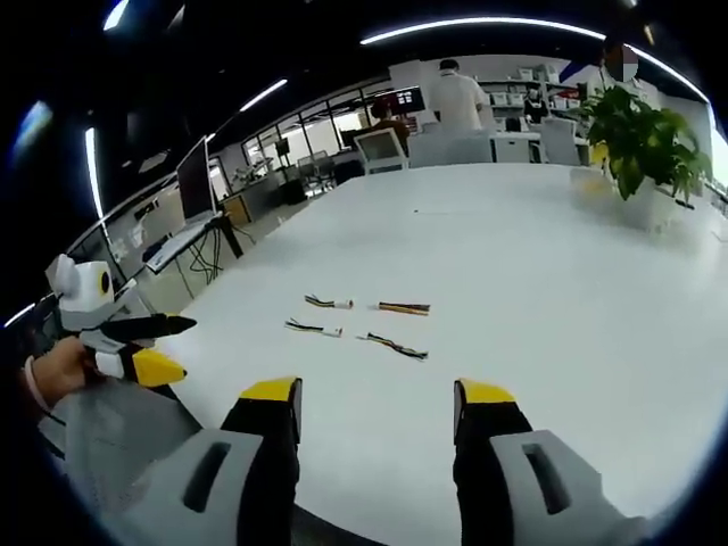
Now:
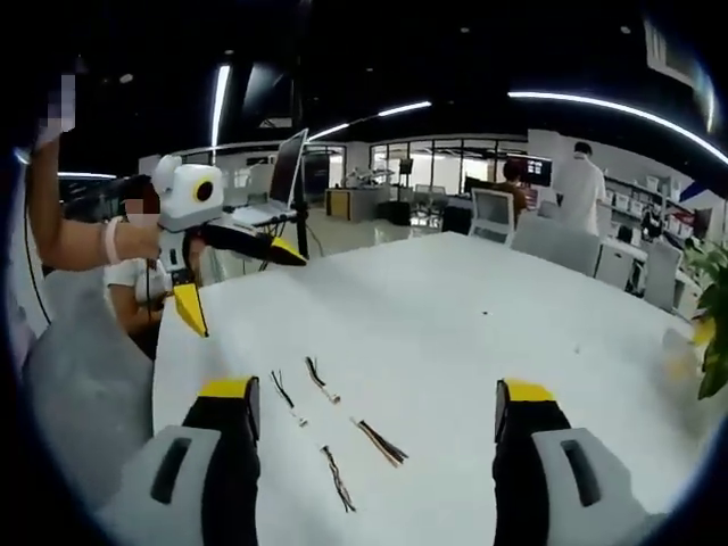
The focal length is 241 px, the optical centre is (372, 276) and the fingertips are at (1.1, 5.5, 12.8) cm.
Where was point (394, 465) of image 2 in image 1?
[423, 315]
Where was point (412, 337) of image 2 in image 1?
[372, 247]
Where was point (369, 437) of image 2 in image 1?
[390, 310]
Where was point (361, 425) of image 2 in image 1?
[380, 306]
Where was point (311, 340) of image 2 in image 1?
[298, 287]
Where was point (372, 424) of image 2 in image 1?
[387, 302]
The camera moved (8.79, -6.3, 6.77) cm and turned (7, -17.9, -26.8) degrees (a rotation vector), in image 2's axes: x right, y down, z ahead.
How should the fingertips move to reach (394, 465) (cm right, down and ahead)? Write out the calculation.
Match in image 1: (423, 315)
Lens distortion: noticeable, but triangulation still works here
With the camera's turn undone = (423, 315) rotated by (-7, 17.9, 26.8) degrees = (475, 392)
Disparity in x = 475 - 394 = 81 px
Pixels from centre = 475 - 372 = 103 px
Depth = (focal length · move right - pixels from centre · move ahead) / disparity = (241 · 8.79 - 103 · 6.77) / 81 = (2118.39 - 697.31) / 81 = 1421.08 / 81 = 17.5 cm
Right of the camera ≈ 2.0 cm
Down from the camera ≈ 17.8 cm
Offset = (right, down, depth) - fingertips = (2.0, 17.8, 17.5) - (1.1, 5.5, 12.8) = (0.9, 12.3, 4.7) cm
Would closing now pinch that exact spot? no
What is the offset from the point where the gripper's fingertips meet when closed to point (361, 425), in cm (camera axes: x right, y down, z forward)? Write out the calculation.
Match in image 1: (380, 306)
Lens distortion: noticeable, but triangulation still works here
With the camera's turn undone = (380, 306) rotated by (-7, 17.9, 26.8) degrees = (434, 357)
Disparity in x = 434 - 361 = 73 px
Pixels from centre = 434 - 372 = 62 px
Depth = (focal length · move right - pixels from centre · move ahead) / disparity = (241 · 8.79 - 62 · 6.77) / 73 = (2118.39 - 419.74) / 73 = 1698.65 / 73 = 23.3 cm
Right of the camera ≈ -1.3 cm
Down from the camera ≈ 16.7 cm
Offset = (right, down, depth) - fingertips = (-1.3, 16.7, 23.3) - (1.1, 5.5, 12.8) = (-2.4, 11.2, 10.5) cm
Would closing now pinch that exact spot? no
